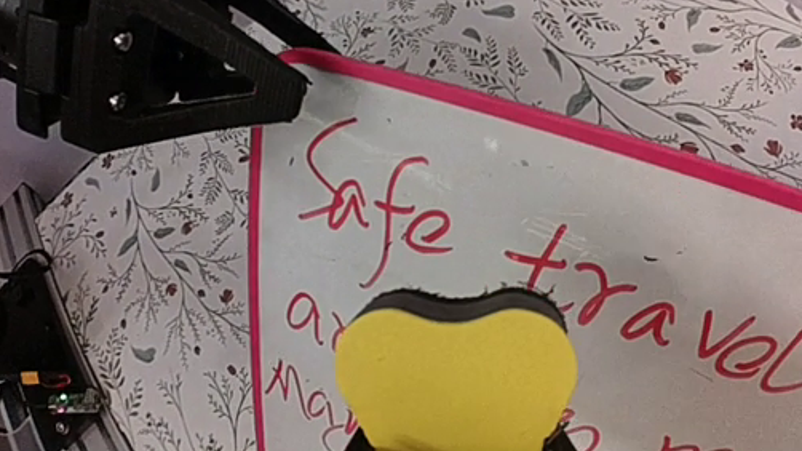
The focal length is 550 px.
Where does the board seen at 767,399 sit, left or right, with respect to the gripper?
Pretty sure it's right.
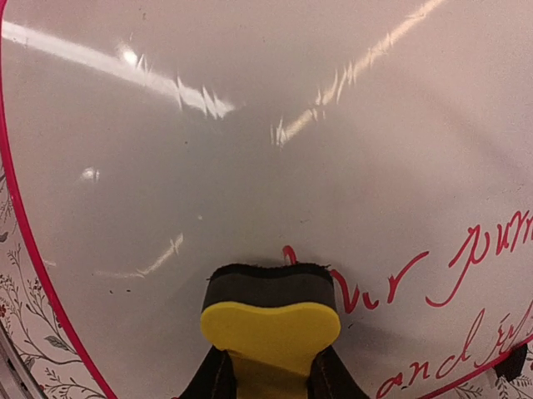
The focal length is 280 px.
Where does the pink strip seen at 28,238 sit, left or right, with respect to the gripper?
Pretty sure it's left.
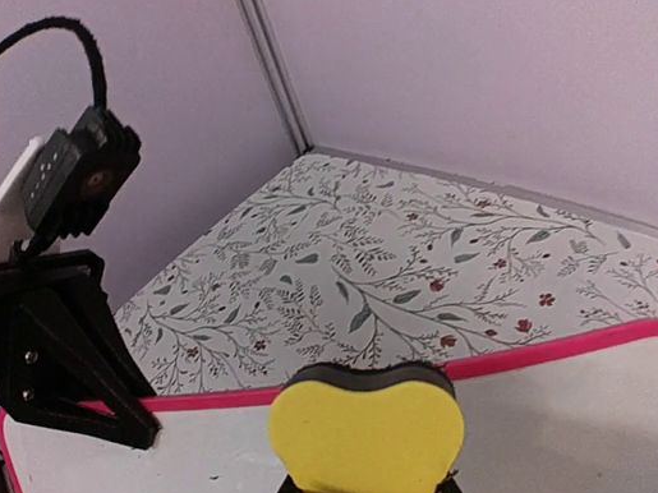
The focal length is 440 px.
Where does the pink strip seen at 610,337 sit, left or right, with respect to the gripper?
Pretty sure it's right.
